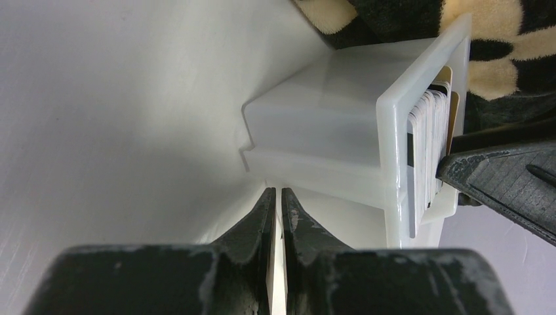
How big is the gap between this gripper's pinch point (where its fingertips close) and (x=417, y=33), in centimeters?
11.6

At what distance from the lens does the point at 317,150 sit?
0.403 feet

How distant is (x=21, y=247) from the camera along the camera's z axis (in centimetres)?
8.1

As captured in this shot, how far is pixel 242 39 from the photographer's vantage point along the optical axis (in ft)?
0.441

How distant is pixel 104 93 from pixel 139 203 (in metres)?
0.041

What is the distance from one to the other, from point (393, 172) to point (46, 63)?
11.3 centimetres

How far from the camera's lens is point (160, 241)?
0.378ft

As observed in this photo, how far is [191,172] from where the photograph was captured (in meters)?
0.122

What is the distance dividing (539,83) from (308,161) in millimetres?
190

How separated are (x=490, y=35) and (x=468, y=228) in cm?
67.4

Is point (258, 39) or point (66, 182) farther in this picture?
point (258, 39)

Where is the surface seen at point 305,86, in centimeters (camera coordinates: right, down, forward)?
(1.2, -3.6, 14.1)

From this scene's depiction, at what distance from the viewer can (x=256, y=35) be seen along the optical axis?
14.0 centimetres

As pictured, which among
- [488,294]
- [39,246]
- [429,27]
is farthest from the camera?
[429,27]

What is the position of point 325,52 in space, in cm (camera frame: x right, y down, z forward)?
(2.9, -7.2, 19.0)

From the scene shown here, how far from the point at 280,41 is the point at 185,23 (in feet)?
0.193

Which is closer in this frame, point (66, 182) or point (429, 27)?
point (66, 182)

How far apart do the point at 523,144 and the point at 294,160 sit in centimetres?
10.3

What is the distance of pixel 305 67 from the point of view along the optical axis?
17.4 cm

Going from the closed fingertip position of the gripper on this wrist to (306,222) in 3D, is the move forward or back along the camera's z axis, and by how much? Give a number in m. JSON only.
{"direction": "back", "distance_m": 0.054}

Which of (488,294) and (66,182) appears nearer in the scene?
(488,294)

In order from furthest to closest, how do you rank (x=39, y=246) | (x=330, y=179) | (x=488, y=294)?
(x=330, y=179) > (x=39, y=246) > (x=488, y=294)

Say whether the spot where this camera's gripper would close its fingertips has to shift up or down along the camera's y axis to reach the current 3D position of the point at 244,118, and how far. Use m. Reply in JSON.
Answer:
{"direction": "up", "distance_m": 0.038}

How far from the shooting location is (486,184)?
12.9cm

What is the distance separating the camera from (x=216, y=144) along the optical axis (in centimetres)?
13.1

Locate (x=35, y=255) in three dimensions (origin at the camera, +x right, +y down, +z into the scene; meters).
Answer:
(-0.074, 0.029, 0.084)

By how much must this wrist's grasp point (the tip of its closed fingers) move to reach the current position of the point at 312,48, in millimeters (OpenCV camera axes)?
(21, -88, 29)
